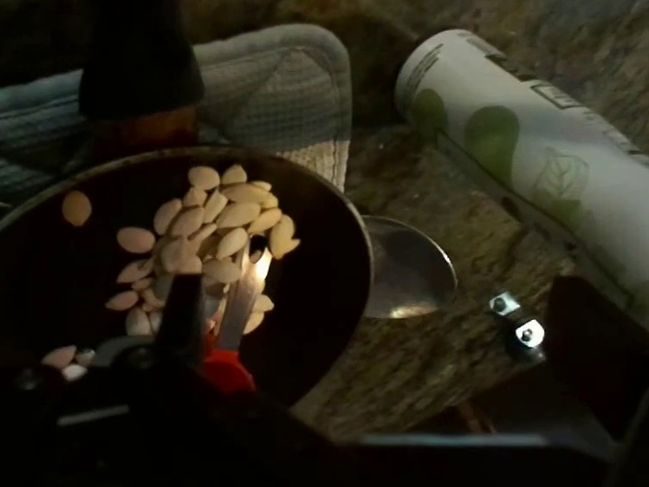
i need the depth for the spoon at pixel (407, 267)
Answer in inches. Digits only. 14.8
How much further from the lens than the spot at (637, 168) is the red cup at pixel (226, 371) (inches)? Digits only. 2.5
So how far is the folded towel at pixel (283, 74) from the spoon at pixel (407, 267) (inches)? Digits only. 5.8
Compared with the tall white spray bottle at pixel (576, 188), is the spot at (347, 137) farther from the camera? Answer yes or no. yes
